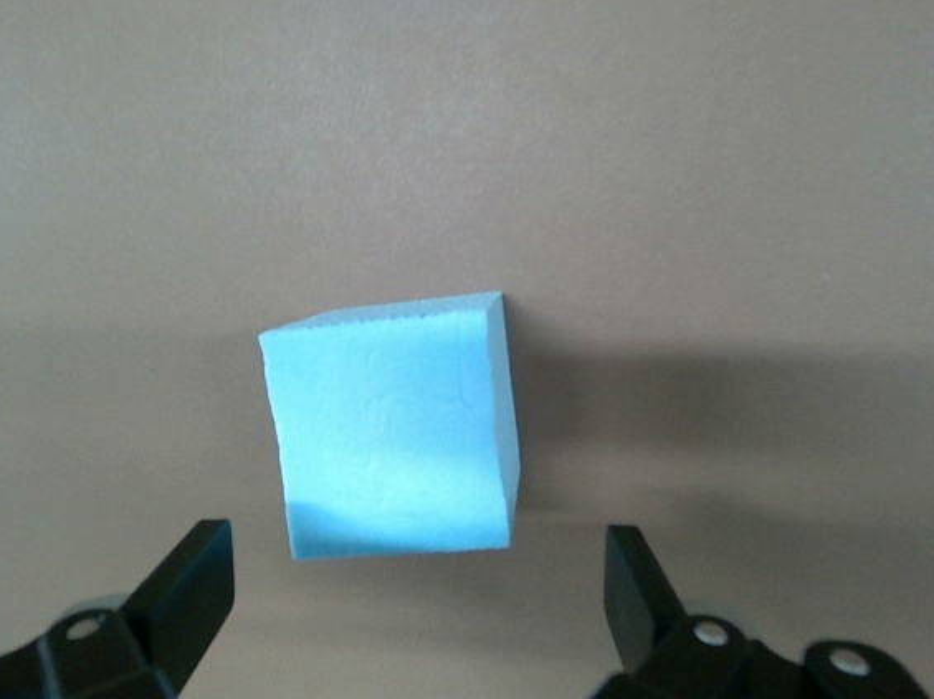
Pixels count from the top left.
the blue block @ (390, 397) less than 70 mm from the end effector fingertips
yes

